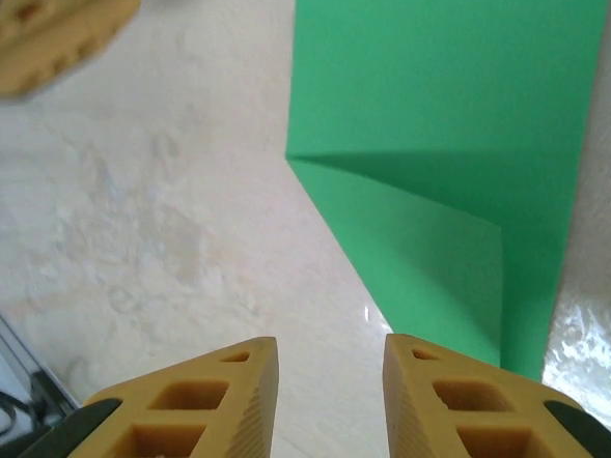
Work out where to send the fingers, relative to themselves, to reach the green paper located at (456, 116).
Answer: 3.7 cm to the right, 4.2 cm up, 5.4 cm forward
